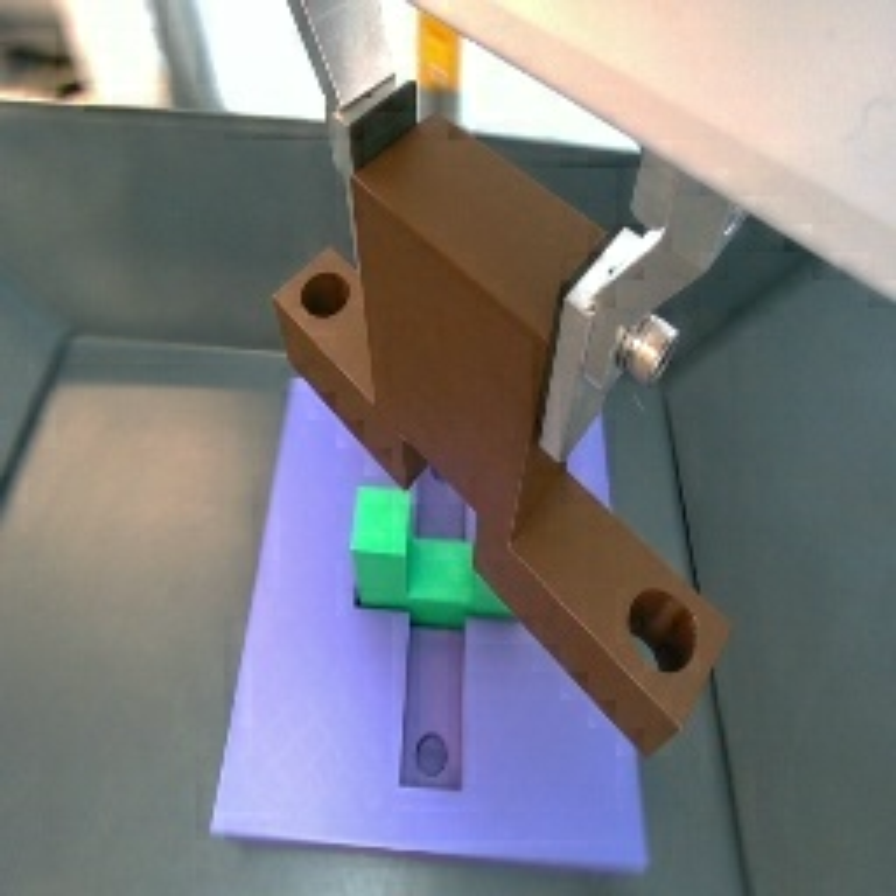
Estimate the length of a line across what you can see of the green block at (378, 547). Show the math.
Actual size ≈ 3.0 cm
Endpoints: (351, 546), (407, 549)
Apparent size = √((407 - 351)² + (549 - 546)²) = 56 px
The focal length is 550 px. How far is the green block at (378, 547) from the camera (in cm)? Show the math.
Depth = focal length · actual size / apparent size = 550 · 3.0 / 56 = 29.5 cm
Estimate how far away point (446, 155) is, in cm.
13.2
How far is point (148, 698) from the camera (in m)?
0.356
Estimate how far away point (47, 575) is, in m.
0.387
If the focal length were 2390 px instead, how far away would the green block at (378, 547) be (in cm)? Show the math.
Depth = focal length · actual size / apparent size = 2390 · 3.0 / 56 = 128.0 cm
